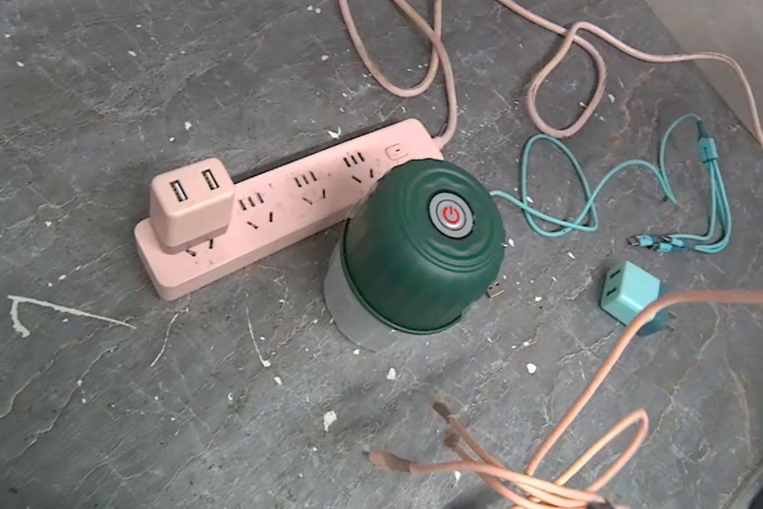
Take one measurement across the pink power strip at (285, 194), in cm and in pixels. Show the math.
Real span ≈ 4.9 cm
Edge pixels: (274, 169), (304, 237)
Span in pixels = √((304 − 274)² + (237 − 169)²) = 74 px
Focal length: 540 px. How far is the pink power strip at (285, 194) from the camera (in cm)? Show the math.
Distance from the camera = focal length × real span / span in pixels = 540 × 4.9 / 74 = 35.8 cm
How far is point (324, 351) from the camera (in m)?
0.349
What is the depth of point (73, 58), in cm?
38.1
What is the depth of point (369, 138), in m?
0.401
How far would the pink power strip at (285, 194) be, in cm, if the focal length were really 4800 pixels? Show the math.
Distance from the camera = focal length × real span / span in pixels = 4800 × 4.9 / 74 = 317.8 cm
